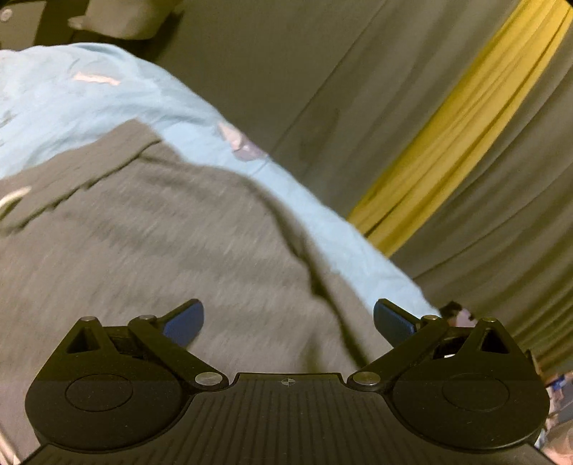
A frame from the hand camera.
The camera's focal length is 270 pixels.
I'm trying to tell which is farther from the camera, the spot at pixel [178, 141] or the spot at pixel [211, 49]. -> The spot at pixel [211, 49]
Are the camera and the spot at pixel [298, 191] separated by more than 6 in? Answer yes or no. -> Yes
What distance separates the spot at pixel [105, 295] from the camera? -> 5.0 in
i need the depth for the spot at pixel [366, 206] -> 40.0 in
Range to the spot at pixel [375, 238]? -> 40.8 in
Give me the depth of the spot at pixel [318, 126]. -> 38.6 in
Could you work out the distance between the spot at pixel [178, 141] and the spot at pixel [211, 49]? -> 40.8 in
